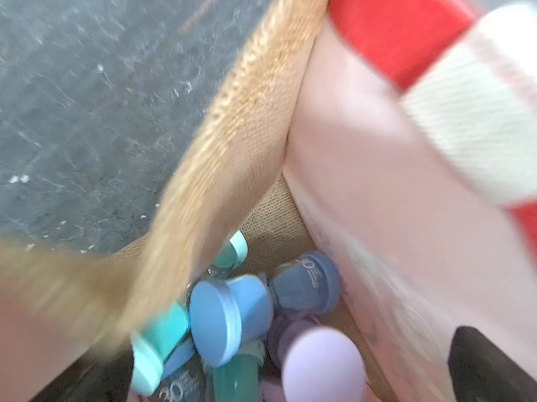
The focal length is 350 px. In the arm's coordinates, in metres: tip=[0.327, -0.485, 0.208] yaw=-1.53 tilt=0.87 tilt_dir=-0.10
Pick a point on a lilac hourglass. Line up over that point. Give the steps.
Lilac hourglass: at (324, 378)
Where the gripper would land: (256, 330)
Offset right in the picture: about 0.033 m
Offset up in the picture: about -0.019 m
Picture right, in the arm's axes = (cos(yaw), sin(yaw)) = (cos(-1.53), sin(-1.53)) = (0.041, -0.999)
Picture up, in the arm's axes = (-sin(yaw), cos(yaw)) = (0.999, 0.041)
Move = offset right * picture right + offset up * picture up = 0.033 * (0.041, -0.999) + (-0.019) * (0.999, 0.041) = (-0.018, -0.034) m
Target = tip + move = (0.327, -0.485) + (-0.018, -0.034) = (0.309, -0.519) m
Length of the move = sqrt((-0.018)^2 + (-0.034)^2) = 0.038 m
Lined up before the move (within 0.02 m)? 0.038 >= 0.02, so no
